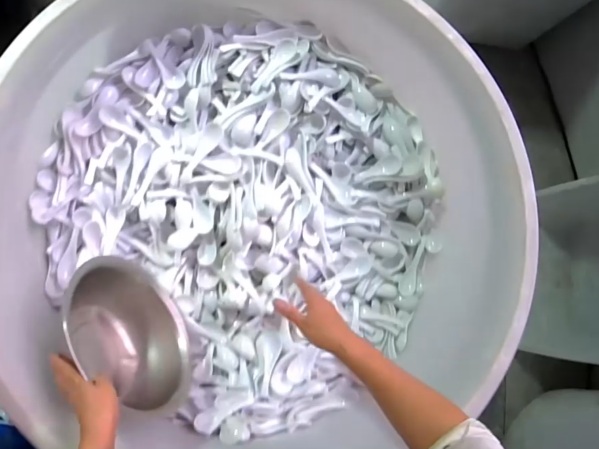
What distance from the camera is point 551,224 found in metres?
1.319

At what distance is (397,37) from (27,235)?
0.760 metres

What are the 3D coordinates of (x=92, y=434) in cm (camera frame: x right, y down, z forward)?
(-21.3, 23.1, 37.0)

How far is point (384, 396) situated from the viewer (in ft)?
1.506

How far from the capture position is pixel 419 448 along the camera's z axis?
15.71 inches

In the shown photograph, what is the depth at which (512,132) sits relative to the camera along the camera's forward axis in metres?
0.598

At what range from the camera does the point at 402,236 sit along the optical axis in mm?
790

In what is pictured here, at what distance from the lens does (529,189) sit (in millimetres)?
589

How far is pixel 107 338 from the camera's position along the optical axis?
1.987 feet

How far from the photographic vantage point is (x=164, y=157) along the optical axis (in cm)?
69.8

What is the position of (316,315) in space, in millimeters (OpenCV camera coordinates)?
(25, 120, 550)

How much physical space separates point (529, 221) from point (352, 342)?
0.339 m

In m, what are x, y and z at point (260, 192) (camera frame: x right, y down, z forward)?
(-0.066, -0.055, 0.706)

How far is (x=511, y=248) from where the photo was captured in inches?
23.33
